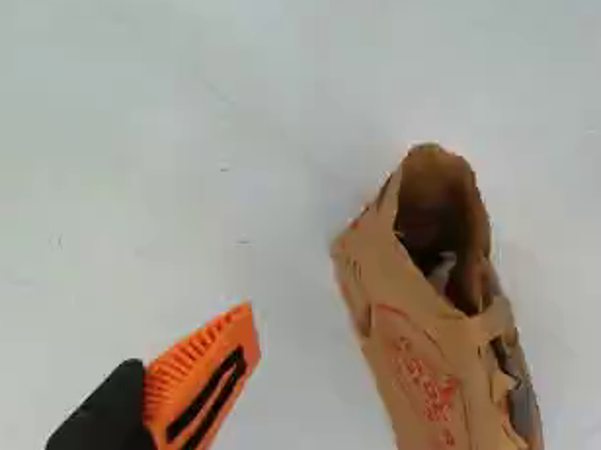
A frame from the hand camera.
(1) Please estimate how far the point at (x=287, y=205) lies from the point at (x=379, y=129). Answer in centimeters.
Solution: Just about 15.7 centimeters.
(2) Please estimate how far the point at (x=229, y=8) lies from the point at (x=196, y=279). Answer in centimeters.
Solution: Just about 35.8 centimeters.
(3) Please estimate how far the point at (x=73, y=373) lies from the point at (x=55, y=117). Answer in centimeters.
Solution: Just about 34.7 centimeters.
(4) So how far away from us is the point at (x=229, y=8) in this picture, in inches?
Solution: The depth is 25.6 inches.
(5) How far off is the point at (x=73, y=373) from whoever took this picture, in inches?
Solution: I'd say 29.6 inches.
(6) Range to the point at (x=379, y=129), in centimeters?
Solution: About 60.1 centimeters from the camera.
